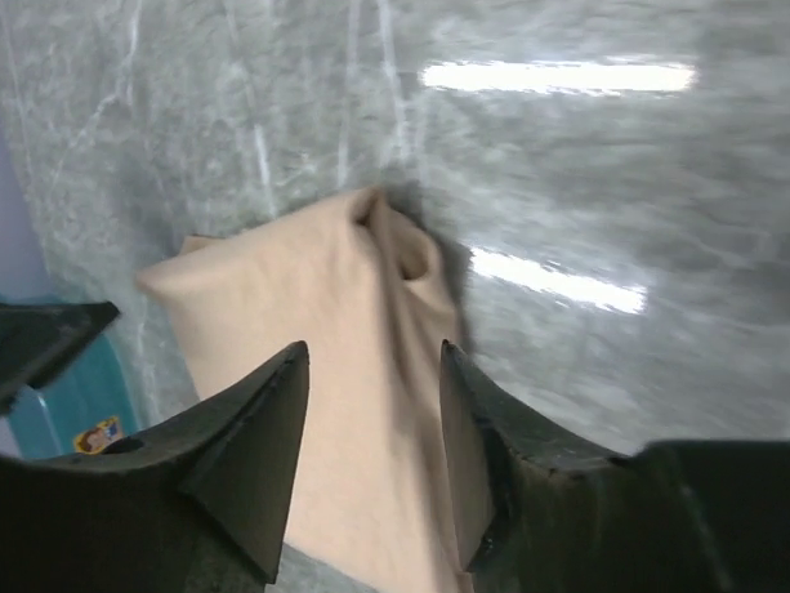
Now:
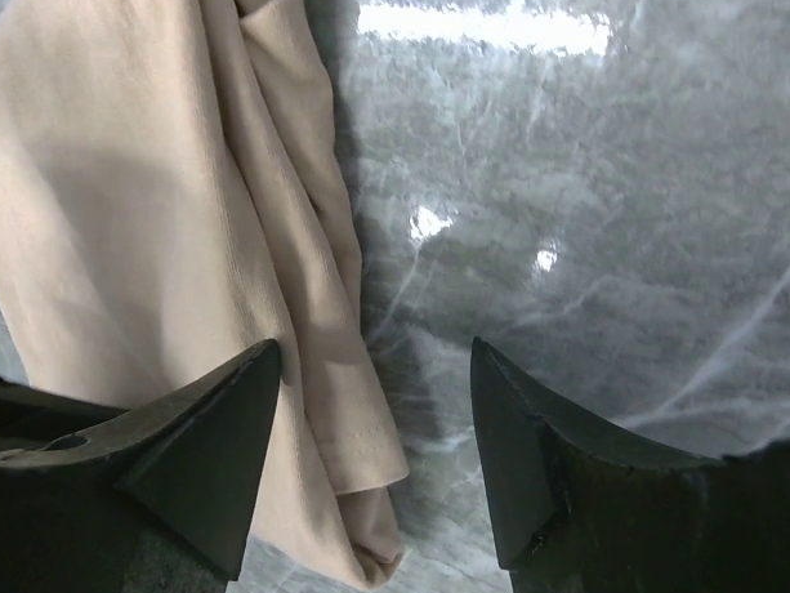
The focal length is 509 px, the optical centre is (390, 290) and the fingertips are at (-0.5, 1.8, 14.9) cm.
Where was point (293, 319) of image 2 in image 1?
[428, 462]
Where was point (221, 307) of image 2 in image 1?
[386, 447]
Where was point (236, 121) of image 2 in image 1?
[400, 340]
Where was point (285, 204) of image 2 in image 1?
[428, 388]
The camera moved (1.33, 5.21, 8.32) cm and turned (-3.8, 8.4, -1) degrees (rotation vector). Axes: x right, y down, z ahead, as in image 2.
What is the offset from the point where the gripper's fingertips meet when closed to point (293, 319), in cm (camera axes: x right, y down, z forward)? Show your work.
In image 1: (428, 462)
Lens distortion: small
Corrected for the turn = (428, 462) rotated by (3.8, -8.4, 1) degrees = (351, 425)
Disparity in y = 425 - 319 = 106 px
Pixels from centre = 425 - 290 = 135 px
Depth = (focal length * move down - pixels from centre * move ahead) / disparity = (509 * 5.21 - 135 * 8.32) / 106 = (2651.89 - 1123.2) / 106 = 1528.69 / 106 = 14.4 cm
Right of the camera = (x - centre x) * depth / focal length = (293 - 390) * 14.4 / 509 = -2.7 cm
Down from the camera = (y - centre y) * depth / focal length = (319 - 290) * 14.4 / 509 = 0.8 cm
From the fingertips = (right, down, depth) - fingertips = (-2.7, 0.8, 14.4) - (-0.5, 1.8, 14.9) = (-2.2, -1.0, -0.5) cm
Would closing now pinch that exact spot? maybe
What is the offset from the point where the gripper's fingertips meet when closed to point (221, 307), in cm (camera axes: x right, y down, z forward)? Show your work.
In image 1: (386, 447)
Lens distortion: small
Corrected for the turn = (386, 447) rotated by (3.8, -8.4, 1) degrees = (309, 412)
Disparity in y = 412 - 307 = 105 px
Pixels from centre = 412 - 290 = 122 px
Depth = (focal length * move down - pixels from centre * move ahead) / disparity = (509 * 5.21 - 122 * 8.32) / 105 = (2651.89 - 1015.04) / 105 = 1636.85 / 105 = 15.6 cm
Right of the camera = (x - centre x) * depth / focal length = (221 - 390) * 15.6 / 509 = -5.2 cm
Down from the camera = (y - centre y) * depth / focal length = (307 - 290) * 15.6 / 509 = 0.5 cm
From the fingertips = (right, down, depth) - fingertips = (-5.2, 0.5, 15.6) - (-0.5, 1.8, 14.9) = (-4.7, -1.3, 0.7) cm
Would closing now pinch that exact spot? maybe
